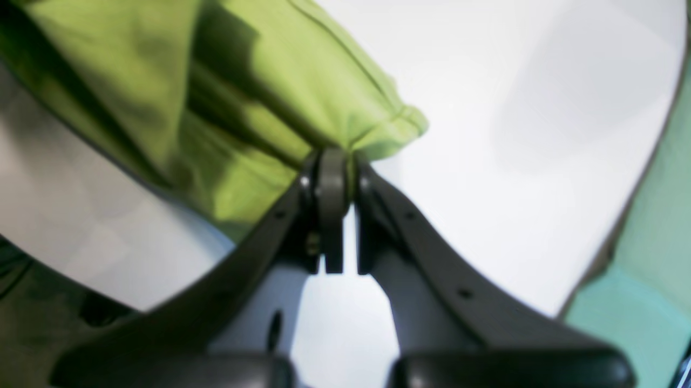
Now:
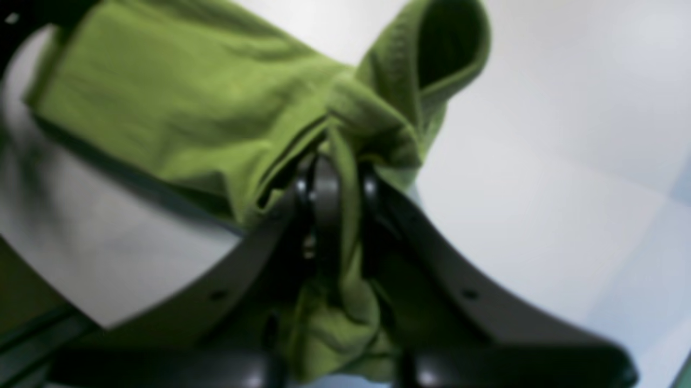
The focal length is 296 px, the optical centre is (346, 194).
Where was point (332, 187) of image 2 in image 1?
moved
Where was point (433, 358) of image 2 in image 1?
on the gripper
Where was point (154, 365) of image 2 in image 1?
on the gripper
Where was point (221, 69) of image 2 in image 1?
out of view
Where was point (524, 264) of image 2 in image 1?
[436, 67]
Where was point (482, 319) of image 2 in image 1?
on the gripper
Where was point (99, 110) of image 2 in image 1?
out of view
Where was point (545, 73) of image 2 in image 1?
out of view
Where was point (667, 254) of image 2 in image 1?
[580, 58]
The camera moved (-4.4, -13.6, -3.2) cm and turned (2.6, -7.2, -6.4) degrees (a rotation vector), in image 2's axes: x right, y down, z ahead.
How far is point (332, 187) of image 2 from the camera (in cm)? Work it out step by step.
Same point in image 1: it moved, so can't triangulate
Depth by eye: about 9.3 cm
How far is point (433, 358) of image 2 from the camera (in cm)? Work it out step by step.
Same point in image 1: it moves with the camera, so can't triangulate
Depth by eye: about 3.8 cm
